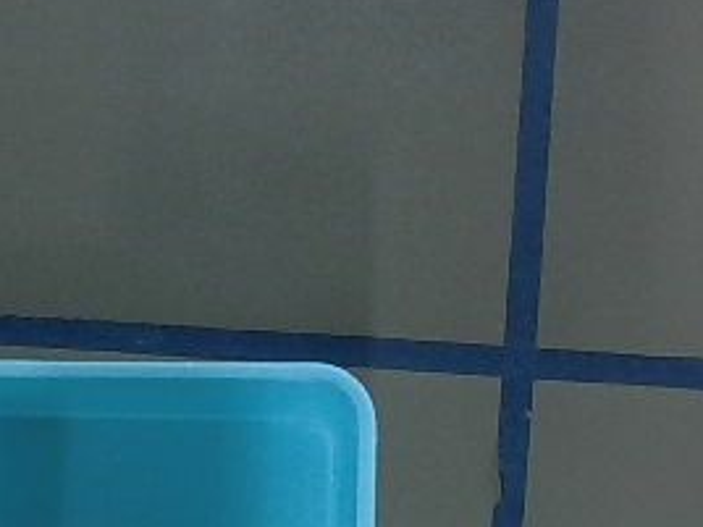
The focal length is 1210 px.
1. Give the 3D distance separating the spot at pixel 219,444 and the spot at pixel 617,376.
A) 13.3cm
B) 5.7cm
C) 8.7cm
A) 13.3cm
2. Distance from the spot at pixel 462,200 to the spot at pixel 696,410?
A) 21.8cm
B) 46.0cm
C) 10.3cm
C) 10.3cm
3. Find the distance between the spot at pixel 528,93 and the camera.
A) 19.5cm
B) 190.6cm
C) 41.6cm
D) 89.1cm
C) 41.6cm
